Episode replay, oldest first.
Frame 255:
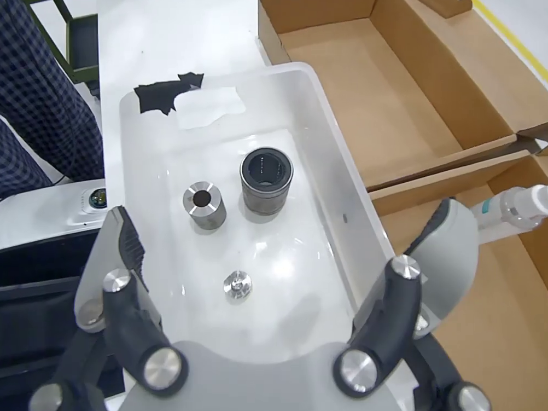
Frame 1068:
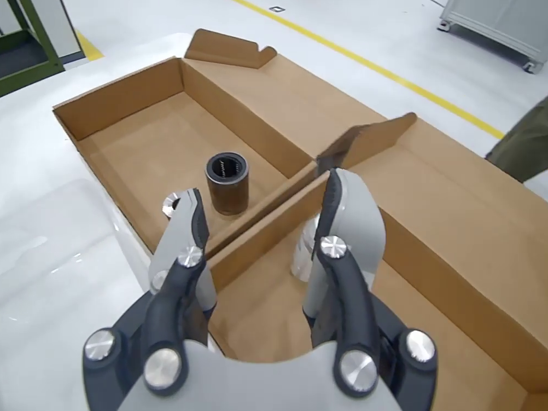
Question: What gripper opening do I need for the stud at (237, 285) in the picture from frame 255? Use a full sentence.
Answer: In reality, the stud at (237, 285) in the picture from frame 255 is 2.6 centimetres wide.

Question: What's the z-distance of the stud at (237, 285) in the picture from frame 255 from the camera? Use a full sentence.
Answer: Measured from the camera, the stud at (237, 285) in the picture from frame 255 is 24.6 centimetres away.

